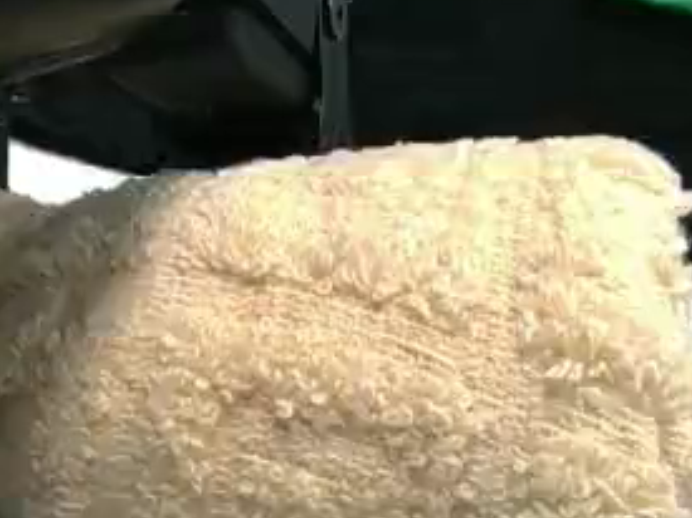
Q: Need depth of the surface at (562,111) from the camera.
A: About 758 millimetres.
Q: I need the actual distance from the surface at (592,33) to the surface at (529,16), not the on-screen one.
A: About 46 millimetres.
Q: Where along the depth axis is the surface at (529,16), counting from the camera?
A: About 732 millimetres.
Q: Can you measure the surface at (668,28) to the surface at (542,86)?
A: About 92 millimetres.
